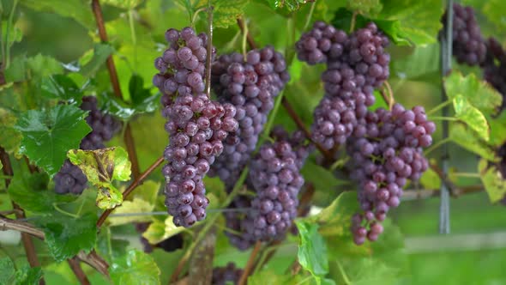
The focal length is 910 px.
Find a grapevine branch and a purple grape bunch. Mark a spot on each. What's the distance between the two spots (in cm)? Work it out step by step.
Grapevine branch: pixel (130, 189), depth ≈ 93.4 cm
Purple grape bunch: pixel (189, 125), depth ≈ 85.0 cm
Offset across the image ≈ 9.2 cm
Depth offset = 93.4 - 85.0 = 8.4 cm
Total distance = sqrt(offset across the image^2 + depth offset^2) = sqrt(9.2^2 + 8.4^2) = 12.5 cm
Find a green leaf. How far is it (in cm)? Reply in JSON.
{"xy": [51, 135], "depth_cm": 91.3}
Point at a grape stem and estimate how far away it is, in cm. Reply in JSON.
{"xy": [209, 49], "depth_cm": 87.4}
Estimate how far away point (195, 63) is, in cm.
87.2
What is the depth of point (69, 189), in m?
1.012
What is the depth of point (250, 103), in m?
0.971
